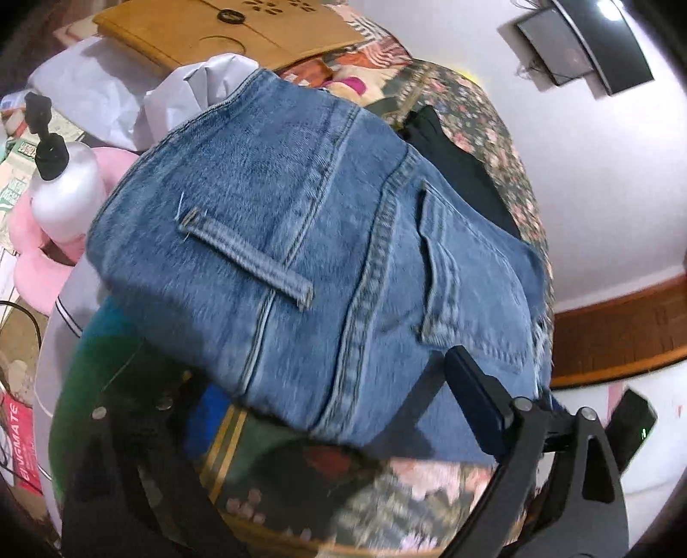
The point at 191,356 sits 71 millimeters from the camera.
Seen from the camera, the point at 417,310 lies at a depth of 118 millimeters.
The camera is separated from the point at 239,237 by 89 millimeters.
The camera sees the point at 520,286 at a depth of 205 millimeters.
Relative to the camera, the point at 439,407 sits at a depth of 108 millimeters.
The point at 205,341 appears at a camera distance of 73 millimeters.
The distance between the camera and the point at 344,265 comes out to 111 millimeters.
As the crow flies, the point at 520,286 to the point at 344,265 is 187 millimeters.
